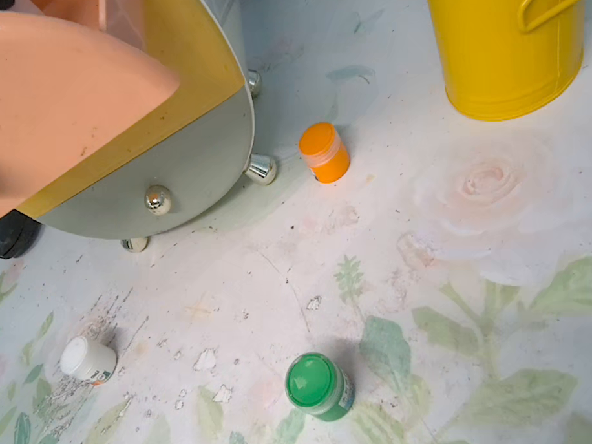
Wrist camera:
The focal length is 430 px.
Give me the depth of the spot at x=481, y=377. Approximately 243 millimeters
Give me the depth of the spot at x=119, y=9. Approximately 225 millimeters
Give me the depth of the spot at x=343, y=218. Approximately 353 millimeters
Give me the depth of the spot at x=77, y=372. Approximately 361 millimeters
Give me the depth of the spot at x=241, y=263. Approximately 380 millimeters
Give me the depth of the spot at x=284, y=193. Approximately 400 millimeters
